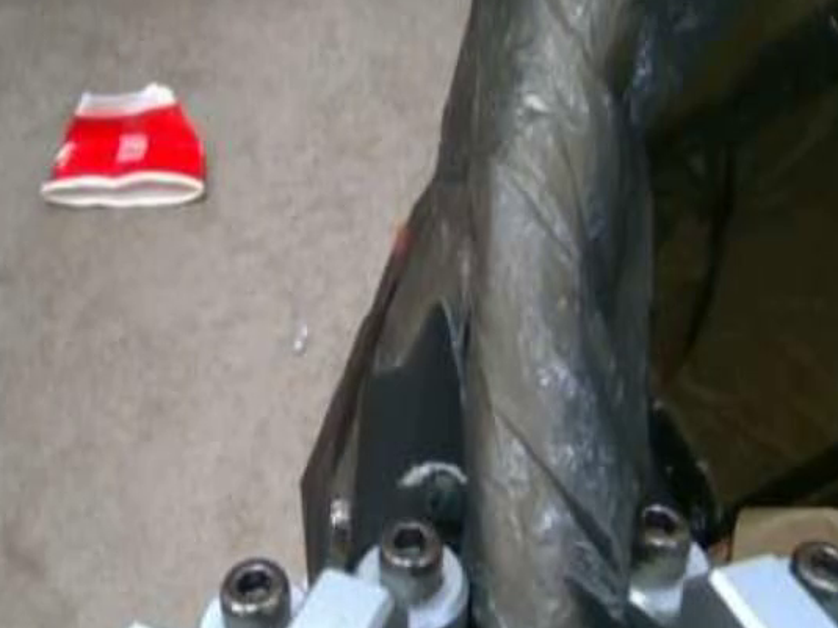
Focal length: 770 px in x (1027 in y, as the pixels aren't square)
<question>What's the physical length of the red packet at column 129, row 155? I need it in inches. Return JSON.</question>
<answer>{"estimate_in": 5.6}</answer>
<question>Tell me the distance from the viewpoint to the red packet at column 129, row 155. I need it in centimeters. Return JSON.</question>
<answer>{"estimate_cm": 77.5}</answer>
